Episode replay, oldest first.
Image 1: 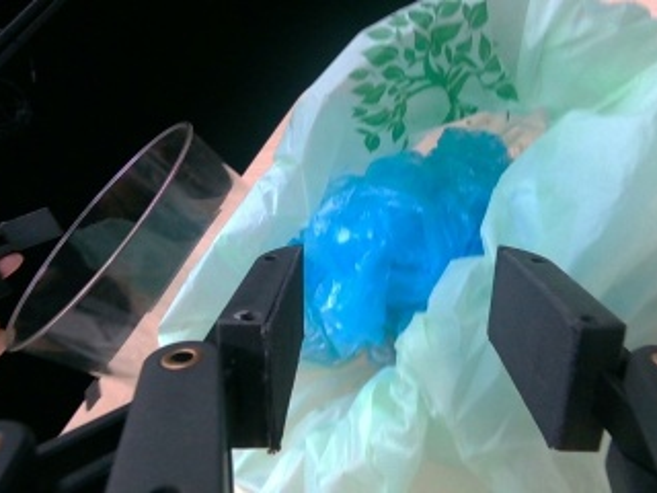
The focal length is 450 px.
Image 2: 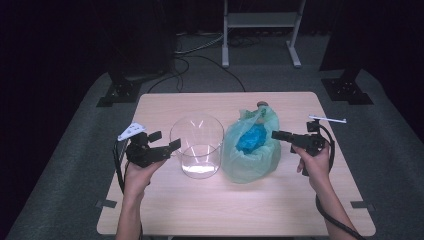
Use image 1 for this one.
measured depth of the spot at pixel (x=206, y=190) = 0.25 m
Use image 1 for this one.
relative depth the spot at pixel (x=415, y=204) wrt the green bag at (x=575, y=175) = 0.04 m
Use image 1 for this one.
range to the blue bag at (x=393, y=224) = 0.16 m
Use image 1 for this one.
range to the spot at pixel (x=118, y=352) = 0.24 m
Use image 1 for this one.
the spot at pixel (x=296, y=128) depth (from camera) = 0.18 m
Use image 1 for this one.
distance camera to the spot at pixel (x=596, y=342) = 0.07 m
